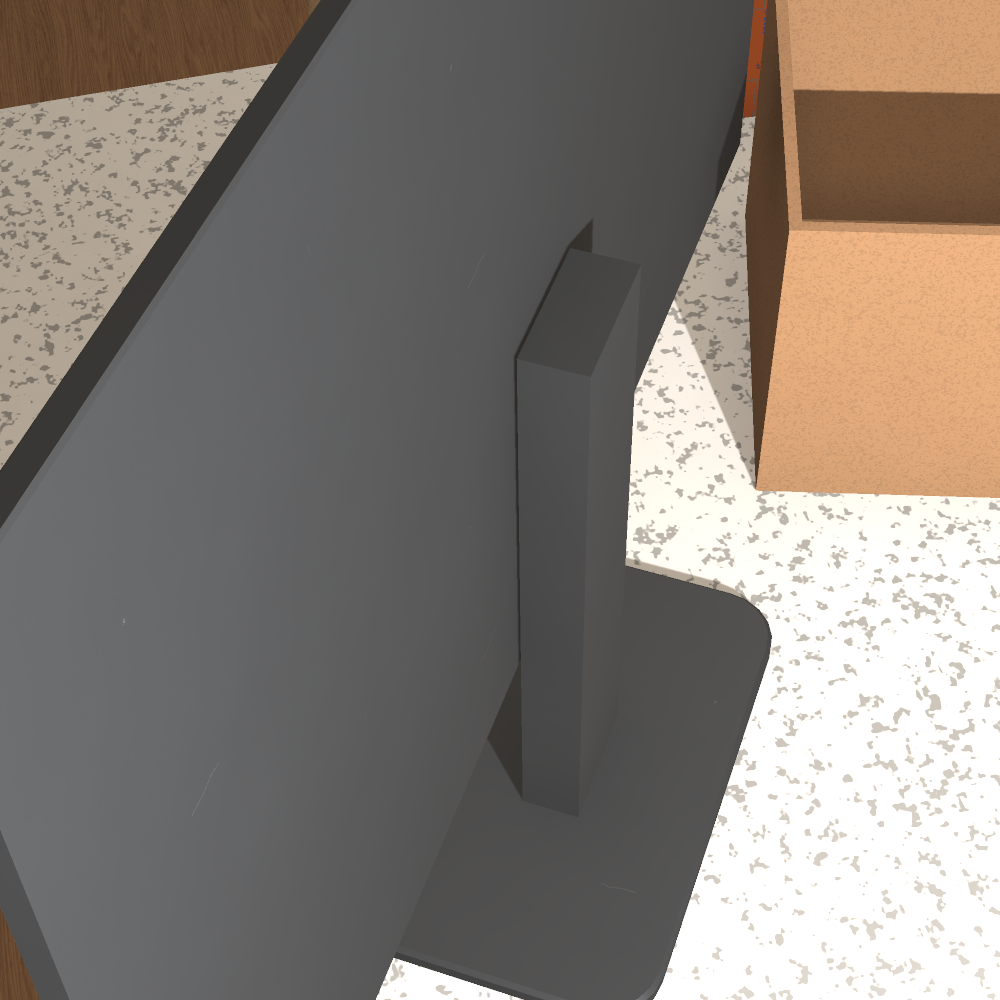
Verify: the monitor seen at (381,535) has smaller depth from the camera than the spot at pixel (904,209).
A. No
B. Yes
B
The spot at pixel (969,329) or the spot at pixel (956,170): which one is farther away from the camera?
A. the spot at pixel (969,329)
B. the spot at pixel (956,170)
B
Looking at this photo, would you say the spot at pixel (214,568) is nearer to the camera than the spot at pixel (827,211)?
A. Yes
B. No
A
